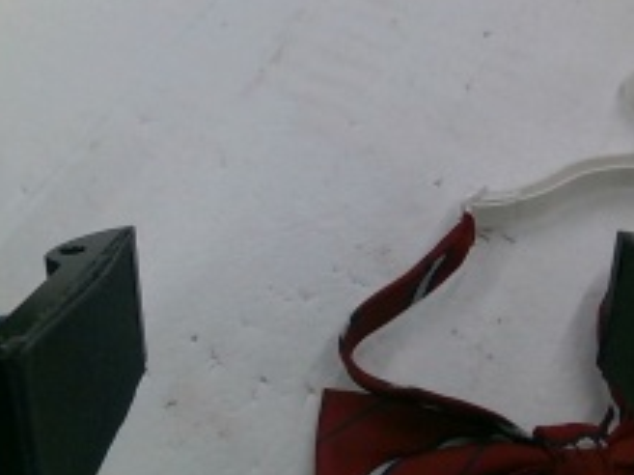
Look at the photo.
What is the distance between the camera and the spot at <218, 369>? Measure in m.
~0.186 metres

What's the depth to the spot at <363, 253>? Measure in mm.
~200 millimetres

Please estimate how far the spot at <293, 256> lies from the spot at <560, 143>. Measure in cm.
~10.0 centimetres

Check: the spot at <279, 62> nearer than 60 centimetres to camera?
yes

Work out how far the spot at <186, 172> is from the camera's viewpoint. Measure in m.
~0.218 metres

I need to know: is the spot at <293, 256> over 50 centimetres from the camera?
no

